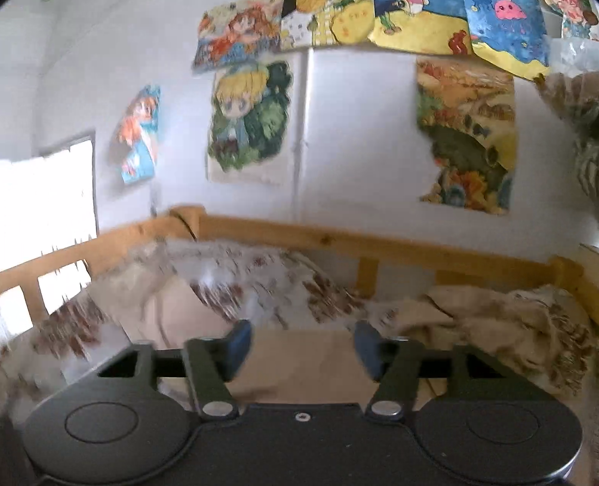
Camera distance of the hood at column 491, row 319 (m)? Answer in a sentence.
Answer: The distance between the lens and the hood at column 491, row 319 is 0.381 m.
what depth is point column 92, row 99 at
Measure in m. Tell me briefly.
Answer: The depth at point column 92, row 99 is 0.993 m.
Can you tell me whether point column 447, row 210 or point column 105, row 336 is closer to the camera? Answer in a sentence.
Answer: Of point column 447, row 210 and point column 105, row 336, the camera is closer to point column 105, row 336.
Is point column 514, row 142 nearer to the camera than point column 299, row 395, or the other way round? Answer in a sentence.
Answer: Looking at point column 299, row 395 and point column 514, row 142, what sits nearer the lens is point column 299, row 395.
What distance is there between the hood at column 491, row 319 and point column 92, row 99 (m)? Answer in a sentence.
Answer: Between the hood at column 491, row 319 and point column 92, row 99, the distance is 1.683 m.
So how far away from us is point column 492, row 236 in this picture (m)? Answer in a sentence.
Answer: The camera's distance to point column 492, row 236 comes out to 0.590 m.
